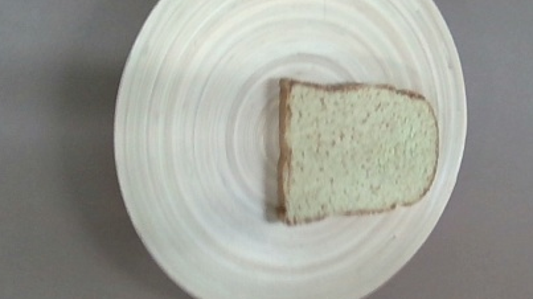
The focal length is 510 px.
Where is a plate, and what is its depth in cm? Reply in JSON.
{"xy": [197, 138], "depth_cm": 38.6}
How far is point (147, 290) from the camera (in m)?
0.411
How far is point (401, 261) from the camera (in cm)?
48.0
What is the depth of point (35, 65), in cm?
33.7
